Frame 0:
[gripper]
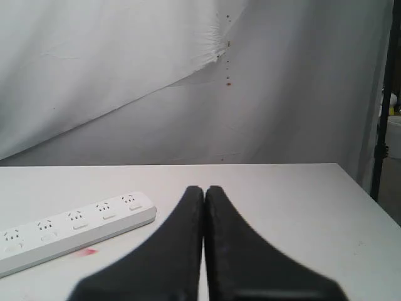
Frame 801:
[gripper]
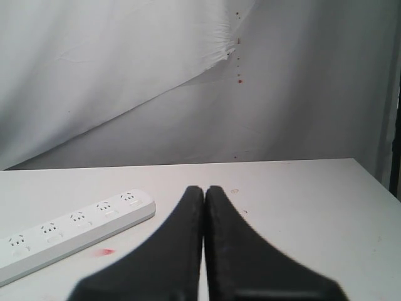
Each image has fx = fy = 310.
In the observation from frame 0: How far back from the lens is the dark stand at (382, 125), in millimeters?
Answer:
Roughly 891 millimeters.
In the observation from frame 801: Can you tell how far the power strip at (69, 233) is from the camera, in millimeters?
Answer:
Roughly 445 millimeters.
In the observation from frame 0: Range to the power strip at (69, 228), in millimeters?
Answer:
Roughly 447 millimeters.
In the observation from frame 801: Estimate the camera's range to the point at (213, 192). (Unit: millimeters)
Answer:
Roughly 110 millimeters.
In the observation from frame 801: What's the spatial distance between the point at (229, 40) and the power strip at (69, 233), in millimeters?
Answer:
Roughly 646 millimeters.
